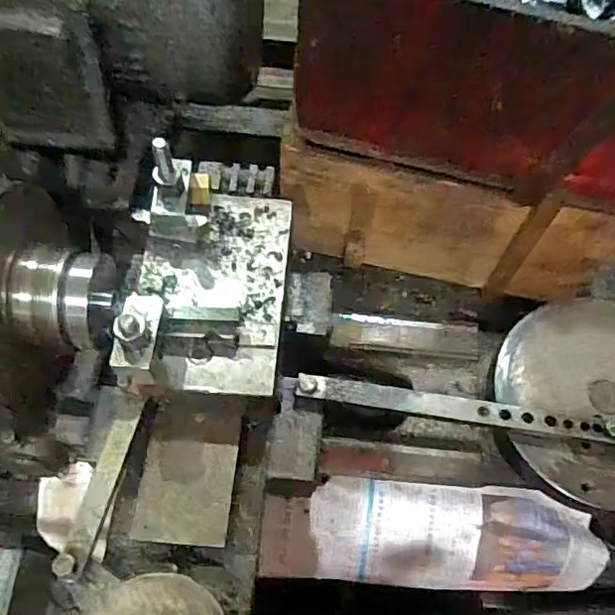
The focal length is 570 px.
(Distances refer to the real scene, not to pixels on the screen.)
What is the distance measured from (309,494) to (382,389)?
0.138 metres

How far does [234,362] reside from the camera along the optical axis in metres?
0.418

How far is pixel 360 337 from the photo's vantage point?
1.709 feet

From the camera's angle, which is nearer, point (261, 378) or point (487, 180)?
point (261, 378)

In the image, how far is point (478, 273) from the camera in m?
0.655

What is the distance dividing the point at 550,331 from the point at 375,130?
0.240m

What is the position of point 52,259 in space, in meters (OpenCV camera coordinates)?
(-0.172, -0.029, 0.394)

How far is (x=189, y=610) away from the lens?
1.143 feet

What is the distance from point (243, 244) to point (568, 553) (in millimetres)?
412

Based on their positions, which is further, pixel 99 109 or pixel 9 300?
pixel 99 109

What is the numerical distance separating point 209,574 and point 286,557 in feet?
0.484

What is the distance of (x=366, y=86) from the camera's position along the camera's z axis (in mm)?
517

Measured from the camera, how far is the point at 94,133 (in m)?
0.575

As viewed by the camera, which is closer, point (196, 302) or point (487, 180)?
point (196, 302)

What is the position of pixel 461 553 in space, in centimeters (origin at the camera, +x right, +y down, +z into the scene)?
(14.7, 23.7, 51.0)

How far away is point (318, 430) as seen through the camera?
45.1 cm

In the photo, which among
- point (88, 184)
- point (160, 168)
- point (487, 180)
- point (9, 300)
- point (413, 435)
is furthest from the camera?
point (88, 184)

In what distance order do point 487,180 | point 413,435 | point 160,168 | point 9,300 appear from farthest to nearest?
1. point 487,180
2. point 413,435
3. point 160,168
4. point 9,300

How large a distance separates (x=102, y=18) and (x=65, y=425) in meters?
0.369

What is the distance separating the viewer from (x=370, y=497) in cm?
51.8

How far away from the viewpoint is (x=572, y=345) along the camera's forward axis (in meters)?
0.496

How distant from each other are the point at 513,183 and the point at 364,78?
6.49 inches

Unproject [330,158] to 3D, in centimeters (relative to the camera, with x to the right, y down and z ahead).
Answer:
(2.3, -13.8, 57.9)
